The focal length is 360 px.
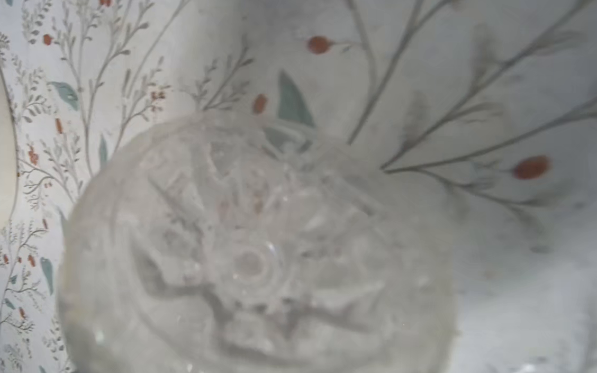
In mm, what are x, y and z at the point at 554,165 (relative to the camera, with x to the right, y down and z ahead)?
(66, -5, 115)

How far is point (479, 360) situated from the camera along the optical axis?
136 mm

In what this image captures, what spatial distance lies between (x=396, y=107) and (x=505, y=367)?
8.6 centimetres

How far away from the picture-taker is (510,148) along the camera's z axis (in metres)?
0.118

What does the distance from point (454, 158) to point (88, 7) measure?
0.183 meters

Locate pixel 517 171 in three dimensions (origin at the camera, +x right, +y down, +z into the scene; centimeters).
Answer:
(5.9, -0.4, 11.9)

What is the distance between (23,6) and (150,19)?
0.115 metres

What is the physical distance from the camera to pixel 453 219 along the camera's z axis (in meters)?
0.129

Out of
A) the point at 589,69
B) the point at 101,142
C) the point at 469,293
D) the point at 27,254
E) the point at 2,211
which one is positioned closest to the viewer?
the point at 589,69

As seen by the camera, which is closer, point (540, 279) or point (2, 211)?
point (540, 279)

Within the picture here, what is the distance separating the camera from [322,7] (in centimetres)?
12.7

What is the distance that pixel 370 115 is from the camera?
13.0cm

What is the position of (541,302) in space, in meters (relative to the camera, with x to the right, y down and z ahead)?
(0.068, 0.032, 0.125)

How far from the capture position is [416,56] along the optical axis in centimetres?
12.0

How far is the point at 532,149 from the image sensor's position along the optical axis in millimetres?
116

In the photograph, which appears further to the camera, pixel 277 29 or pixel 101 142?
pixel 101 142

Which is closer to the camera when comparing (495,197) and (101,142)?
(495,197)

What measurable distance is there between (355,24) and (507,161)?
0.059 m

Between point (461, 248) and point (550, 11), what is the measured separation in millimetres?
65

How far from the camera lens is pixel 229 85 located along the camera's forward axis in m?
0.148

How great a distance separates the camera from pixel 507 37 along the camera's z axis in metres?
0.111

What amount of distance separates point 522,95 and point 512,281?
2.04 inches

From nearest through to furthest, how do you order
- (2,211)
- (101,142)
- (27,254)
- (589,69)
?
(589,69)
(101,142)
(2,211)
(27,254)
